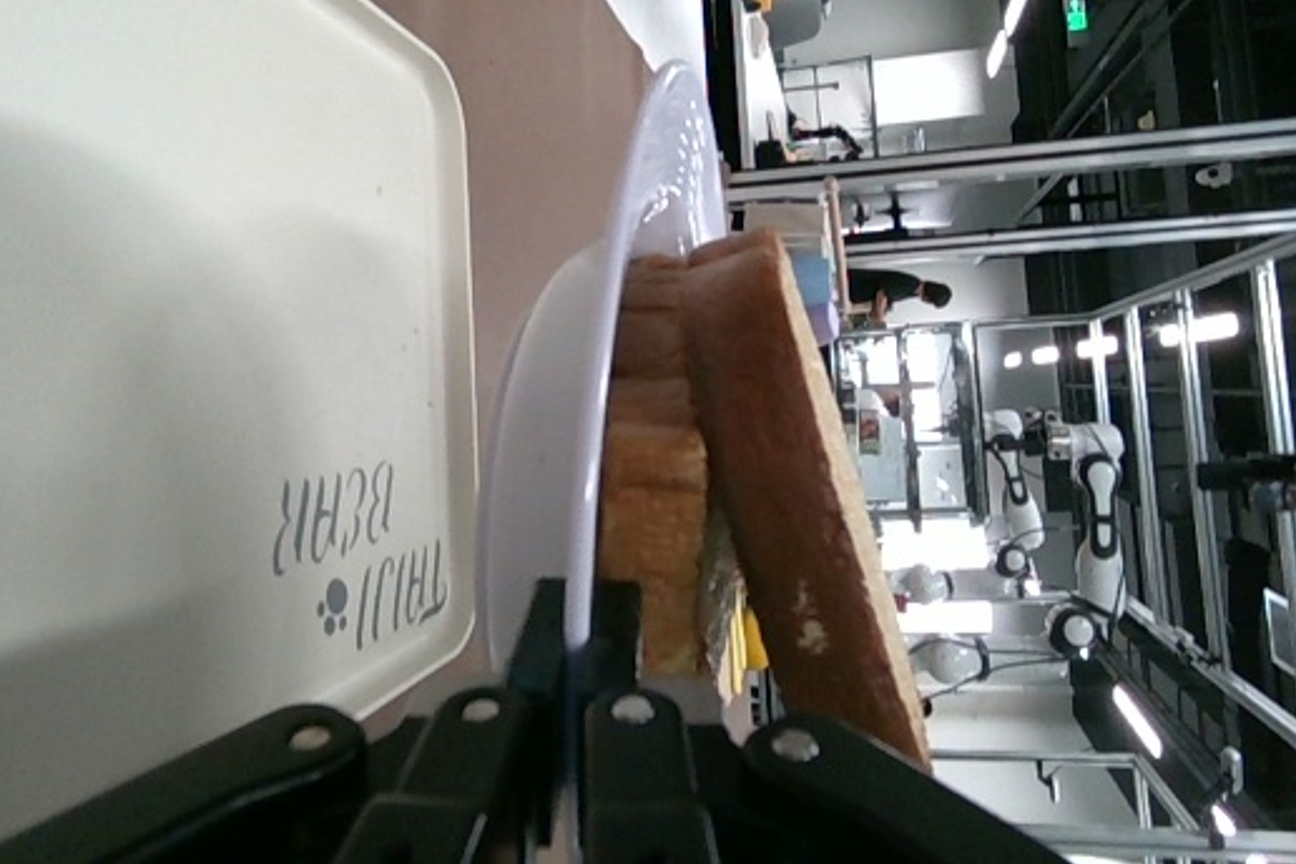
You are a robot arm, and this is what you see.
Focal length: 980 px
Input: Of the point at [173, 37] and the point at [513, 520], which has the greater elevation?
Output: point at [513, 520]
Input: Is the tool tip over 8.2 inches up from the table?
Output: no
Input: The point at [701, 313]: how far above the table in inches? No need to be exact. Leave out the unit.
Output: 6
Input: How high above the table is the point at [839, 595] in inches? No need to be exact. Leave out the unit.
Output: 7
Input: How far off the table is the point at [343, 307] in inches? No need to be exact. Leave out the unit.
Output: 0
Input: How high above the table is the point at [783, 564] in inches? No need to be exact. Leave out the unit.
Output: 7
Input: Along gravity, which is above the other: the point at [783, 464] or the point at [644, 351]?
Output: point at [783, 464]
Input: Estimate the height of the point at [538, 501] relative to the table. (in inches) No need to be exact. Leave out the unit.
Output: 5
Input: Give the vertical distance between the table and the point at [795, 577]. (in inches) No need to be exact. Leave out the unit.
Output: 7
